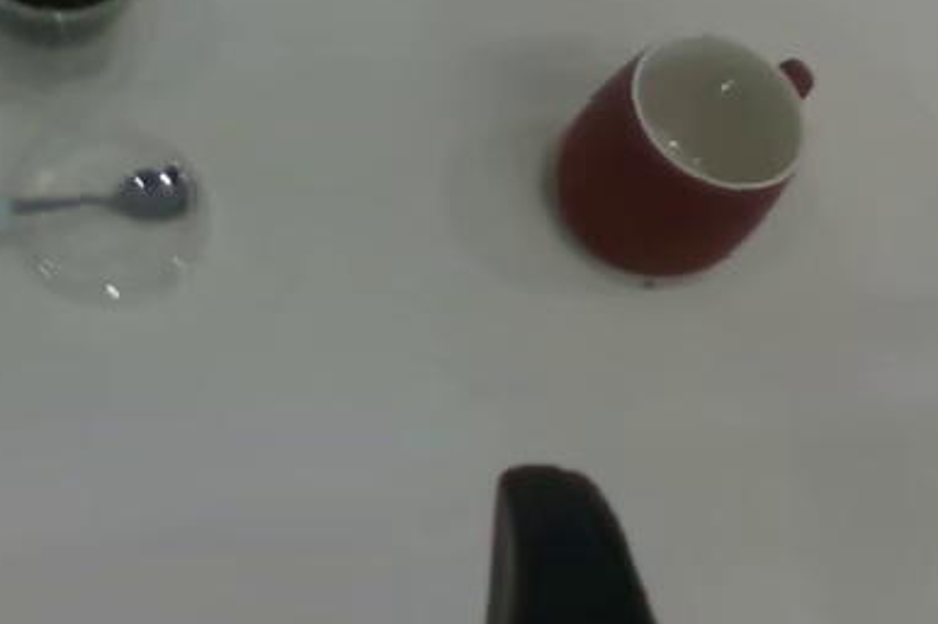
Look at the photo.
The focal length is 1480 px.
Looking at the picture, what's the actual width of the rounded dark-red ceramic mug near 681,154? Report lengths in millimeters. Around 93 mm, I'd say.
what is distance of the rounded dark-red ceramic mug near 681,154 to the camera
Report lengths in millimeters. About 625 mm from the camera.
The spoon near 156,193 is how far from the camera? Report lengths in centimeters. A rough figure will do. Roughly 65 cm from the viewpoint.
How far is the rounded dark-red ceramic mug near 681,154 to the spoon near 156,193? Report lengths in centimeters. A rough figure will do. Close to 22 cm.
